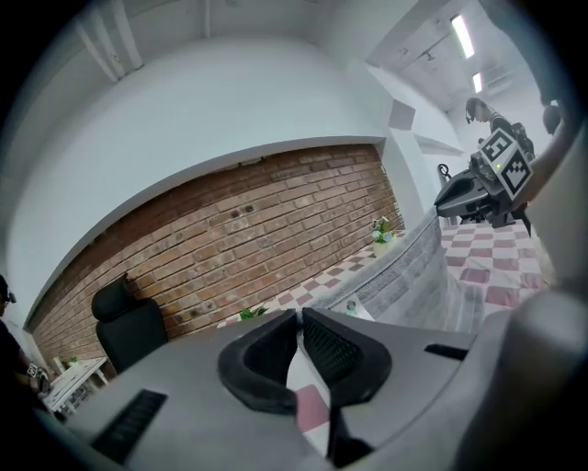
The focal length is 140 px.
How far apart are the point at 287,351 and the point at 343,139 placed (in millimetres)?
964

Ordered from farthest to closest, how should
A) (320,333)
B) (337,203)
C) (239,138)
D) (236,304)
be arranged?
1. (337,203)
2. (236,304)
3. (239,138)
4. (320,333)

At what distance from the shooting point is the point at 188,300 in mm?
532

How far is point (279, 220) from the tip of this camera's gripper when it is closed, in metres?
0.600

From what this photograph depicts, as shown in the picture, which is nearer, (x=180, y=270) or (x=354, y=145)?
(x=180, y=270)

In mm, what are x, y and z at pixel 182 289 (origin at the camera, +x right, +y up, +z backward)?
(-544, -241, -527)

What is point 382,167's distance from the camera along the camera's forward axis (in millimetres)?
945

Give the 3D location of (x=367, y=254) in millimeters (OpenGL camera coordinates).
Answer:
(384, -86, -702)

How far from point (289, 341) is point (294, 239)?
24.38 inches

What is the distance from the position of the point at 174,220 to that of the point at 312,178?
0.754m

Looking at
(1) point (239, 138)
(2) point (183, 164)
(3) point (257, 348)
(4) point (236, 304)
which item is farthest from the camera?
(4) point (236, 304)

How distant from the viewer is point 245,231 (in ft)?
2.078

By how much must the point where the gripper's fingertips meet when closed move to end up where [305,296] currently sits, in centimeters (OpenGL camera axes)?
(2.7, -18.7, -43.7)

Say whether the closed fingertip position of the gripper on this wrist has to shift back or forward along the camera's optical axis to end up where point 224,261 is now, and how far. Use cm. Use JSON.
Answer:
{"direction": "forward", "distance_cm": 48.8}

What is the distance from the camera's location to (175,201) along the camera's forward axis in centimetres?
53.4

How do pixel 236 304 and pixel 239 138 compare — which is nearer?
pixel 239 138

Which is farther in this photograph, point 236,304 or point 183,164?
point 236,304

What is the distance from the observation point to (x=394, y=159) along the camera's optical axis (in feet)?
2.735

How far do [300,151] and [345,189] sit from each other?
0.361 metres

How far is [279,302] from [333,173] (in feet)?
2.543

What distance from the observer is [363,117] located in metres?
0.747

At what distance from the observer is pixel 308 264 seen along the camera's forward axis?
28.26 inches

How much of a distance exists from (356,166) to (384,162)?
0.314 metres

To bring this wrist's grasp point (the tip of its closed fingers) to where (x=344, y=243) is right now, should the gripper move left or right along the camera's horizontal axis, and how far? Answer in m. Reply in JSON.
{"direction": "right", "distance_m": 0.268}

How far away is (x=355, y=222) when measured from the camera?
2.699 ft

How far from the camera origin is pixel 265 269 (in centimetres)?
65.1

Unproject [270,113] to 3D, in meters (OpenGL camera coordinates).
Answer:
(-0.133, 0.626, -0.550)
